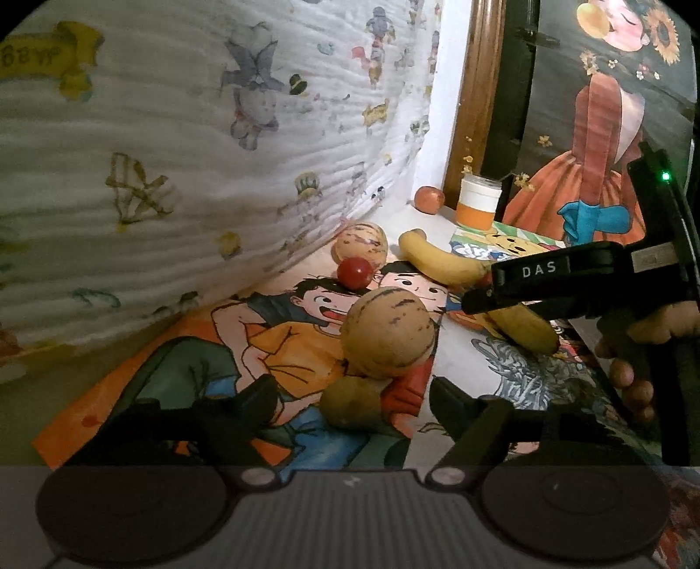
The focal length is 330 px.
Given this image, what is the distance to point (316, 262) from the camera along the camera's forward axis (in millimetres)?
308

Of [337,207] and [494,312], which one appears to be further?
[337,207]

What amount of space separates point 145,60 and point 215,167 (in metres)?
0.066

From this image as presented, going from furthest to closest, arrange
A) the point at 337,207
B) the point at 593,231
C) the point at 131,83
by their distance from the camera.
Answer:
the point at 593,231, the point at 337,207, the point at 131,83

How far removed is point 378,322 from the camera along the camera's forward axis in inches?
6.53

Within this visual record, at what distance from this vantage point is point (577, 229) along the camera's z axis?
0.768 meters

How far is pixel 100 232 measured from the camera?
95 millimetres

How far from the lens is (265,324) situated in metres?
0.210

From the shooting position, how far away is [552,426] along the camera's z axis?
0.077 meters

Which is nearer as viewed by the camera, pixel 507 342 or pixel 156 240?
pixel 156 240

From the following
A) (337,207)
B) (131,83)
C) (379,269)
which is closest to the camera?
(131,83)

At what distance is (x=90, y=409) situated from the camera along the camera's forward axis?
4.30 inches

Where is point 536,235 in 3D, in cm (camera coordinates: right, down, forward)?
(40.9, -15.0, 62.9)

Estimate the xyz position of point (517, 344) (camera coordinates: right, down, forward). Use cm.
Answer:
(13.5, 3.4, 24.0)

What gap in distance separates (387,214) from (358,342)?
1.359 feet

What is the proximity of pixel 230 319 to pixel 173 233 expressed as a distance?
84mm

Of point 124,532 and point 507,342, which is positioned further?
point 507,342

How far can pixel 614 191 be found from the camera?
26.46 inches

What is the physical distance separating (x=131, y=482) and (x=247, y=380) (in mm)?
114

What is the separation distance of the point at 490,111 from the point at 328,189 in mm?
553

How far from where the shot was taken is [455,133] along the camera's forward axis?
0.617 m

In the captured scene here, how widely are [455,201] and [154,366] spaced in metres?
0.677

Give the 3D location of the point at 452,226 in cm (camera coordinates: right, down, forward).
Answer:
(19.0, -14.5, 58.9)
